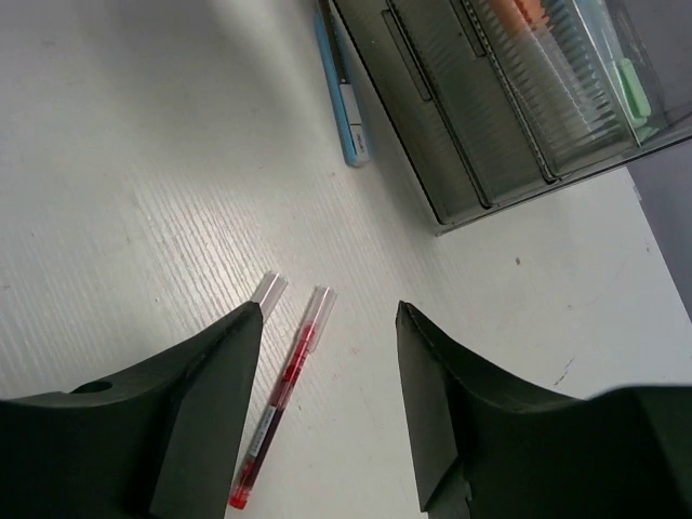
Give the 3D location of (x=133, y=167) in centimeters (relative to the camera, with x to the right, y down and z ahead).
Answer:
(-12.8, -6.0, 25.3)

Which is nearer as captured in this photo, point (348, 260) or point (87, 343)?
point (87, 343)

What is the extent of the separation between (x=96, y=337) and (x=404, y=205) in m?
0.23

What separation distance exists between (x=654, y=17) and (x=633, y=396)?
15.47 inches

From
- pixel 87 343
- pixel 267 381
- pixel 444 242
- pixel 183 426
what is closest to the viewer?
pixel 183 426

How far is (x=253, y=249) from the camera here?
0.28m

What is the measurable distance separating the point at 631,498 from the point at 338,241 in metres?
0.27

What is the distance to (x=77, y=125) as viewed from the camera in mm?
244

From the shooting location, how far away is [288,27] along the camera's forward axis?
31.9 centimetres

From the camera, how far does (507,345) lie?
356mm

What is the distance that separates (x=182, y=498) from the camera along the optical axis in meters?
0.08

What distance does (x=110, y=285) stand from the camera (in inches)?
9.33

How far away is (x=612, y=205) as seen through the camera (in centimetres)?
46.1

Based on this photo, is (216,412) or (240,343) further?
(240,343)

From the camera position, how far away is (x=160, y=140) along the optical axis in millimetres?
263

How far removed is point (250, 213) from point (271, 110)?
79mm

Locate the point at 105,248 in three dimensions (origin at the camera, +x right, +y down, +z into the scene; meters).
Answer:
(-0.137, -0.010, 0.239)
